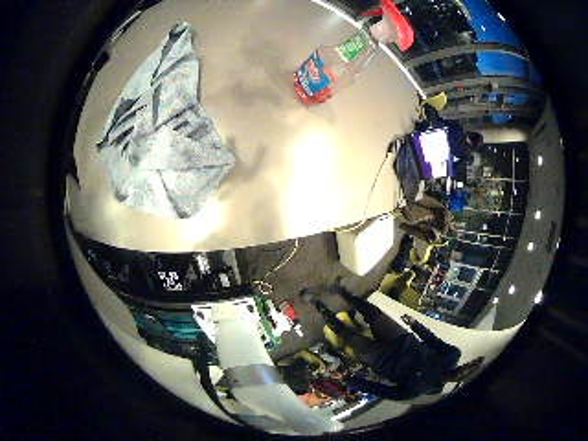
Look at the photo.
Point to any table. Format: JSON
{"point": [304, 175]}
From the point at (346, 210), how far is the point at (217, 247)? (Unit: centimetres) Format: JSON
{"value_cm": 35.0}
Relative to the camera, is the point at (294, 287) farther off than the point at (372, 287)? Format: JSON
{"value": false}
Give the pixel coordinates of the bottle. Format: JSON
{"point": [335, 59]}
